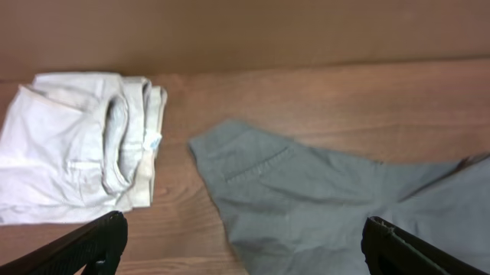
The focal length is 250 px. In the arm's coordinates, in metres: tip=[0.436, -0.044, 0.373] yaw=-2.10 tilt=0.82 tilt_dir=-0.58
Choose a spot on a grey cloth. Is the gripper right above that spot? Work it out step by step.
Grey cloth: at (296, 193)
Where the gripper would land: (233, 230)
Error right in the picture ≈ 0.119 m
Error up in the picture ≈ 0.068 m
Picture right, in the arm's axes = (cos(yaw), sin(yaw)) = (cos(-2.10), sin(-2.10)) = (-0.505, -0.863)
Picture up, in the arm's axes = (-sin(yaw), cos(yaw)) = (0.863, -0.505)
Move = error right × picture right + error up × picture up = 0.119 × (-0.505, -0.863) + 0.068 × (0.863, -0.505) = (-0.001, -0.137) m
Goal = tip + move = (0.436, -0.044) + (-0.001, -0.137) = (0.435, -0.181) m
Length of the move = √((-0.001)² + (-0.137)²) = 0.137 m
Lined up (within 0.02 m)? 0.137 ≥ 0.02, so no
